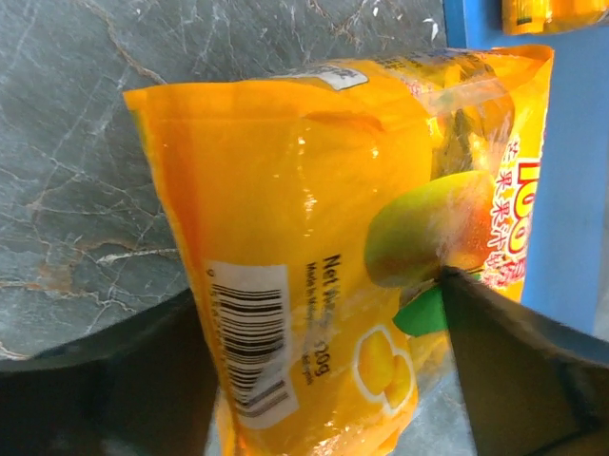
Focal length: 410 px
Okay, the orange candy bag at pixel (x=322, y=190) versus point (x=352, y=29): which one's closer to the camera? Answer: the orange candy bag at pixel (x=322, y=190)
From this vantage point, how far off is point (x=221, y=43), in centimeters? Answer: 14.7 centimetres
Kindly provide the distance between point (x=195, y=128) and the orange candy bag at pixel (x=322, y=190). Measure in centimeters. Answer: 2.6 centimetres
